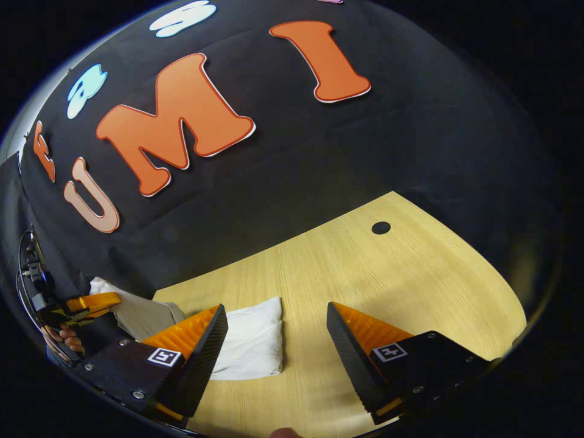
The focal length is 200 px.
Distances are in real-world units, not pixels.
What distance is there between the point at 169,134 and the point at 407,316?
2.164 ft

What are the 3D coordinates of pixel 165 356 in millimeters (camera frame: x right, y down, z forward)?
(-56, 73, 53)

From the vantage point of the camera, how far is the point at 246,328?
14.69 inches

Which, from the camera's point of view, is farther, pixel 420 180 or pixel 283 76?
pixel 420 180

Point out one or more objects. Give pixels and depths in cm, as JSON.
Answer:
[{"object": "table", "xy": [398, 274], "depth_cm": 35.3}, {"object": "trousers", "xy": [255, 340], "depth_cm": 33.2}]

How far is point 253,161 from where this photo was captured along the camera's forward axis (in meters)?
0.444

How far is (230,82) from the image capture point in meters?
0.311

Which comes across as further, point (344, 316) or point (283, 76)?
point (283, 76)

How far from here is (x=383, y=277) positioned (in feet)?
1.200

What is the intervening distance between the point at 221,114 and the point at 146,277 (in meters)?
0.810

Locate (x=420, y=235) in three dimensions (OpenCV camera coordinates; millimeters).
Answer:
(318, 42, 402)

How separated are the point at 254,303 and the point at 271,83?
61.1 cm

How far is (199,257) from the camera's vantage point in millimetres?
614

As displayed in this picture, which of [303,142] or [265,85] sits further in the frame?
[303,142]

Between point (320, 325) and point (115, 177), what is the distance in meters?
0.680

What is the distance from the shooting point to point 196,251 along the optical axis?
594mm

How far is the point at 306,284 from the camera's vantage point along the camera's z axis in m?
0.446

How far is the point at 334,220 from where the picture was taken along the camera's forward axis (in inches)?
24.05
